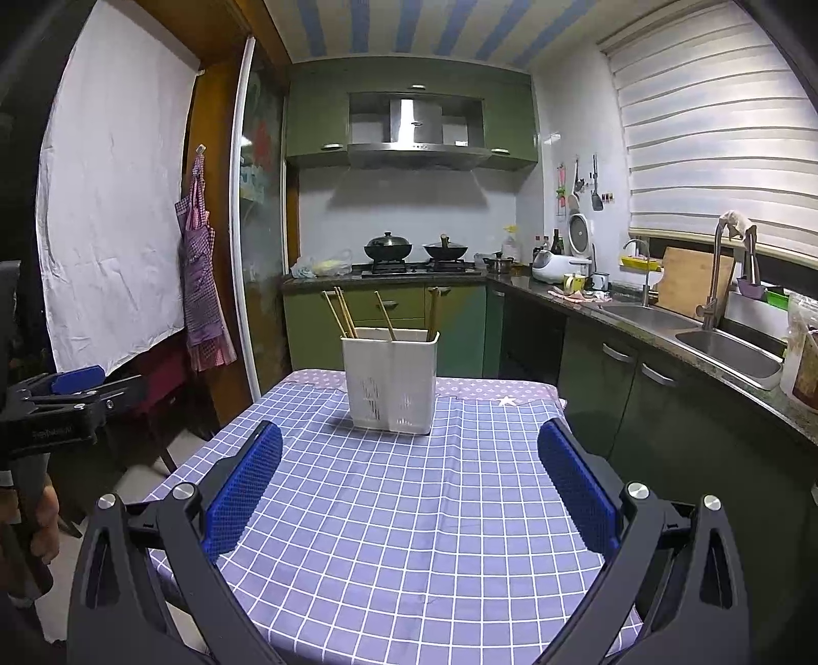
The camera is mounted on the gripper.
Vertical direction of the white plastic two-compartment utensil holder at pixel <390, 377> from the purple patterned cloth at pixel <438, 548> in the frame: up
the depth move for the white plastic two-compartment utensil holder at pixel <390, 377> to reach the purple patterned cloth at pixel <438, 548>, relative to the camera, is closer
